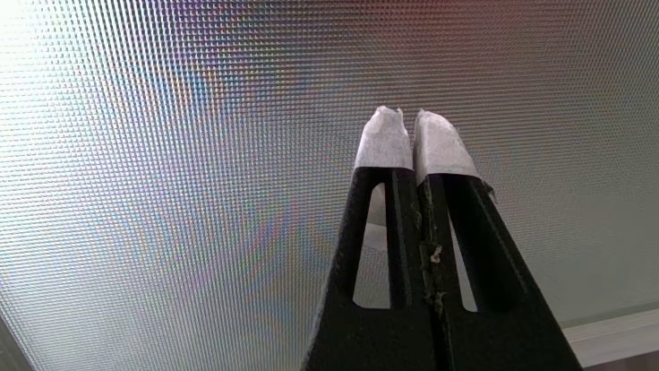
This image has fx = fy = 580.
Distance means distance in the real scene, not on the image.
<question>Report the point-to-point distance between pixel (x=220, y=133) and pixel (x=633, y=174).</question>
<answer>27.1 centimeters.</answer>
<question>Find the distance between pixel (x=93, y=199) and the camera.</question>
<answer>31.8 centimeters.</answer>
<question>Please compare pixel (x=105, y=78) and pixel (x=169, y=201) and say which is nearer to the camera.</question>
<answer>Pixel (x=105, y=78).</answer>
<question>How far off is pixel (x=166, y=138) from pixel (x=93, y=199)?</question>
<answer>5.8 centimeters.</answer>
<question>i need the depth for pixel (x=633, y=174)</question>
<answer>37.5 centimeters.</answer>
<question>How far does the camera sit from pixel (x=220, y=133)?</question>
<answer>30.2 centimeters.</answer>
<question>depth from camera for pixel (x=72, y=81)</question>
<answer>26.6 centimeters.</answer>
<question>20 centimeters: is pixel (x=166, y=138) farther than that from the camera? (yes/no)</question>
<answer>Yes.</answer>
